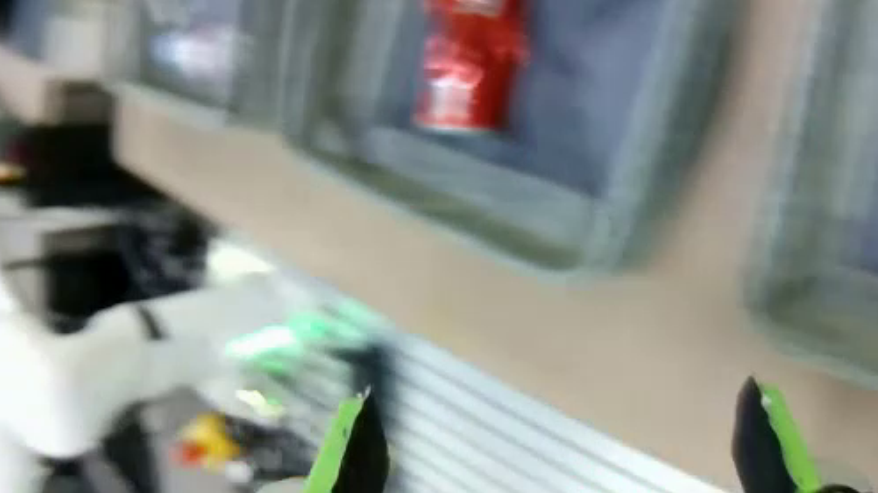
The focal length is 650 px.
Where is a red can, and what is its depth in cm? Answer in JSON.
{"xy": [476, 52], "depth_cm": 40.1}
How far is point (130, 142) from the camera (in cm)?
78.0
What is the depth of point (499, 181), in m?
0.45
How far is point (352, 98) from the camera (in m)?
0.50
